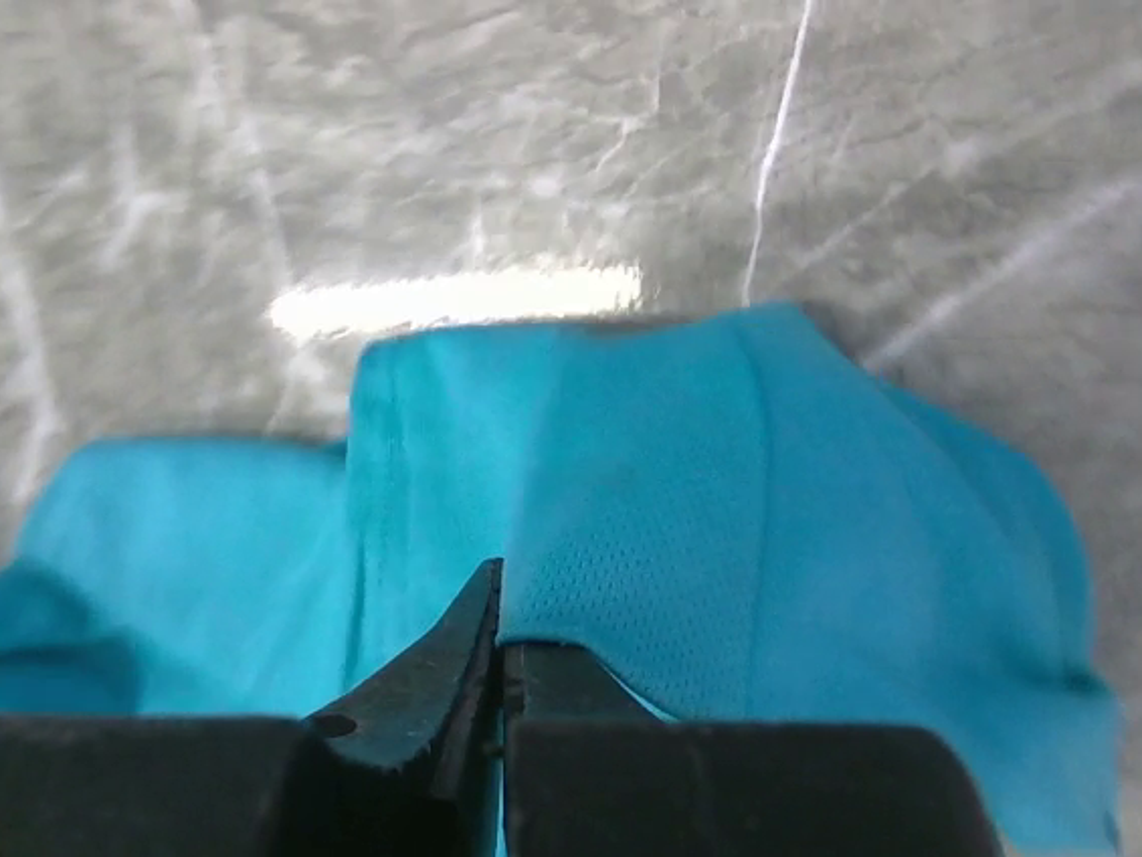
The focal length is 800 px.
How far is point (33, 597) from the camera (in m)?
0.26
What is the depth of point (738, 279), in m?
0.20
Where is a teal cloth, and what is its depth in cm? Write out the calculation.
Position in the image: (265, 601)
Endpoints: (53, 482), (1089, 600)
Apparent size = sqrt((1089 - 53)^2 + (600 - 482)^2) = 1043 px
True size: about 29.6 cm
Depth = focal length * true size / apparent size = 800 * 29.6 / 1043 = 22.7 cm
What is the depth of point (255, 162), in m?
0.24
